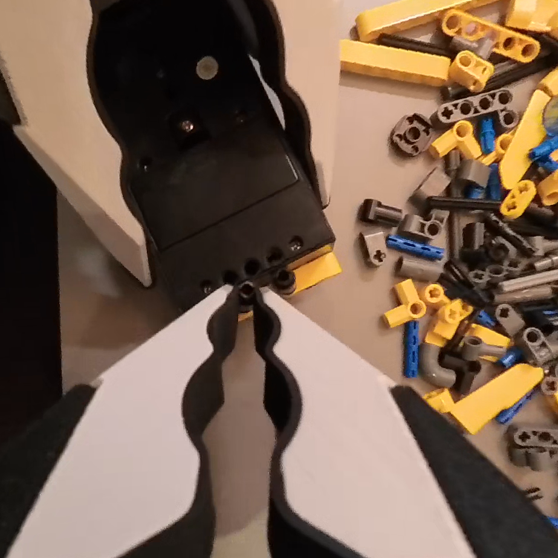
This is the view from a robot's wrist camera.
viewer distance to the block at (214,171) ... 0.164 m
the surface at (51,535) z-depth ... 0.062 m
closer to camera (the surface at (90,208) vs the surface at (2,217)) ... the surface at (90,208)
distance from the block at (214,171) to the surface at (2,217) ... 0.089 m
the surface at (133,107) compared to the surface at (407,396), nearer ... the surface at (407,396)
the surface at (74,138) compared to the surface at (228,80), nearer ... the surface at (74,138)
